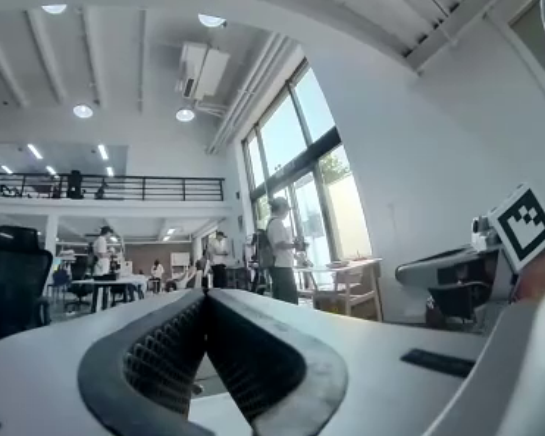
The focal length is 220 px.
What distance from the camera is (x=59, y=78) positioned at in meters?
3.51

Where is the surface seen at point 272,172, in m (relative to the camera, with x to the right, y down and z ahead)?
(0.024, -1.143, 5.616)

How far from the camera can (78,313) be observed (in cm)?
304.3

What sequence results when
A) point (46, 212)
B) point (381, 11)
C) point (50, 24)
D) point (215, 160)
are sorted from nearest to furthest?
point (381, 11)
point (50, 24)
point (46, 212)
point (215, 160)

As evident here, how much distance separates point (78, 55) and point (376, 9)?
21.412ft

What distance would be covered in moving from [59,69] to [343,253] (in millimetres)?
8253

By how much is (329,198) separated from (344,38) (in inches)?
114.28

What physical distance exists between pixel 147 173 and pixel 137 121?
1.92m

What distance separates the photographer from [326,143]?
13.043 feet

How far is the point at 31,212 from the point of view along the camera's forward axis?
3709 mm

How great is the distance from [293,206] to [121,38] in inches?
230.23

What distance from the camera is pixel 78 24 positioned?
2518 mm

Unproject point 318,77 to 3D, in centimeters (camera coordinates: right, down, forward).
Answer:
(90.8, -236.3, 346.1)

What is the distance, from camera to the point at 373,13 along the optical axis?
151.7 centimetres

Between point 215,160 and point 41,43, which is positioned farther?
point 215,160

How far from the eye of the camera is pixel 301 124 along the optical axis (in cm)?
443.1

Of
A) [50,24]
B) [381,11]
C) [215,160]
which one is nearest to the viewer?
[381,11]

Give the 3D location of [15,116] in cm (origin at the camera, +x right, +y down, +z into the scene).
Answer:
(-779.6, -299.3, 336.9)

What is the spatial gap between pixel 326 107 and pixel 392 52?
6.827ft

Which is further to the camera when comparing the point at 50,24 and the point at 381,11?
the point at 50,24

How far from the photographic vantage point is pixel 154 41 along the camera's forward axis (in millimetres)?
3750

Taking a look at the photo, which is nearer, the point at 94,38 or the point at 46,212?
the point at 94,38

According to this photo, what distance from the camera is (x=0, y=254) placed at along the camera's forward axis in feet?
2.47
